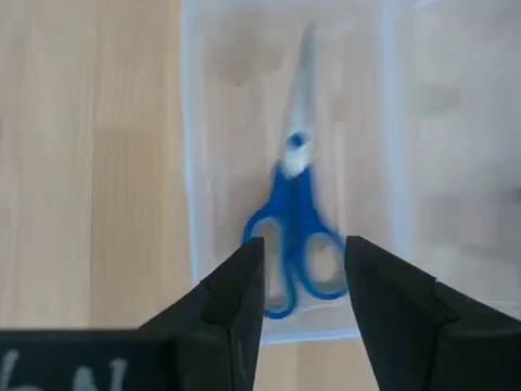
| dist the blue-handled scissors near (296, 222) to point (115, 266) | 13 centimetres |
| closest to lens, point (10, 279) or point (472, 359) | Point (472, 359) |
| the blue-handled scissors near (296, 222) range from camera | 24 centimetres |
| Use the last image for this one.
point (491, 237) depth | 25 centimetres |
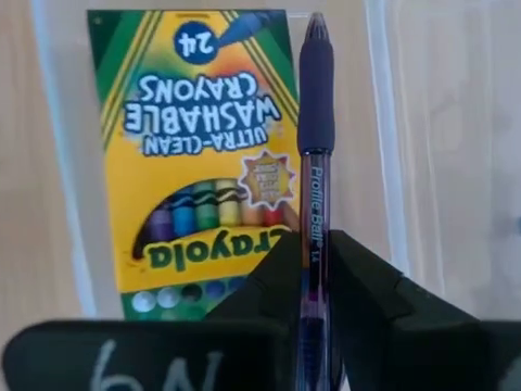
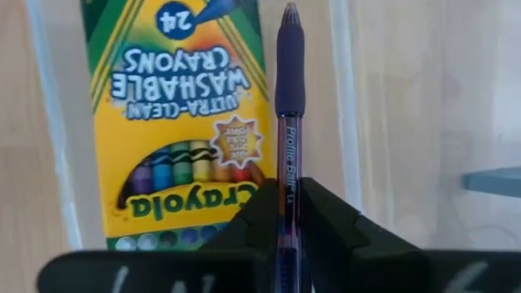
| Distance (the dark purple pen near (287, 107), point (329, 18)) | 10 centimetres |
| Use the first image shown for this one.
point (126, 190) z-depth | 24 centimetres |
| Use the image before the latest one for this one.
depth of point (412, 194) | 20 centimetres |
